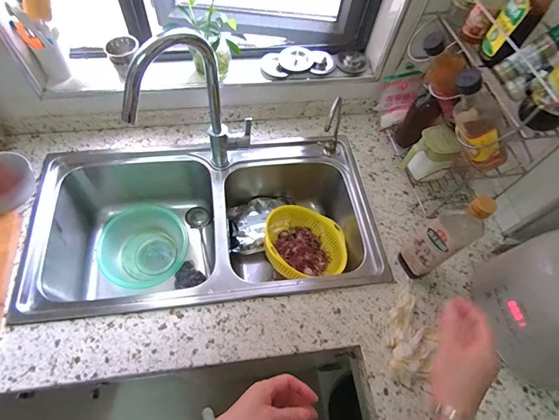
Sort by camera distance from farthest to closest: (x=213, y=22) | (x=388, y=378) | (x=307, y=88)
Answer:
(x=307, y=88) → (x=213, y=22) → (x=388, y=378)

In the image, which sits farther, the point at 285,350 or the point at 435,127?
the point at 435,127

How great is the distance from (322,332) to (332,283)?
98 millimetres

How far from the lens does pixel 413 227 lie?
30.20 inches

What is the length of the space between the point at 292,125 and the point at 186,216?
381mm

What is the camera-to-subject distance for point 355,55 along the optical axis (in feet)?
2.775

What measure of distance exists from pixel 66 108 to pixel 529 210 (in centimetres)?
103.7

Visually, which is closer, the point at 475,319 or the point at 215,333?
the point at 475,319

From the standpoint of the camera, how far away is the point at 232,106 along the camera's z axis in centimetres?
84.3

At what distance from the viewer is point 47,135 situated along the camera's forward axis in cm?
81.2

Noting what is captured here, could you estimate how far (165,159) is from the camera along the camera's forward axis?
0.836 meters

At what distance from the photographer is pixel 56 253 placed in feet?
2.365

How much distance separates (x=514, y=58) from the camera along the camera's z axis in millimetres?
560

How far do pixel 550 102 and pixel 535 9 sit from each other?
0.515 ft

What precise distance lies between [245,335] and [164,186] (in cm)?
51.1

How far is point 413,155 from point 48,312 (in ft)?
2.595

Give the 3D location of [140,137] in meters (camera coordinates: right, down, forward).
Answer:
(-0.353, -0.184, 0.827)

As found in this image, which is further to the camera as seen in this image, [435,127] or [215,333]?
[435,127]

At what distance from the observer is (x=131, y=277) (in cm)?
85.7

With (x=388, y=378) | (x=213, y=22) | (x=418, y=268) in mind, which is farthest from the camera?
(x=213, y=22)

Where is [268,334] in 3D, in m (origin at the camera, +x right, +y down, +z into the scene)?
(-0.022, 0.232, 0.623)

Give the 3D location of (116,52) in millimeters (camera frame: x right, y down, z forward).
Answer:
(-378, -363, 749)

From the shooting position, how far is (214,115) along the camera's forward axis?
696mm
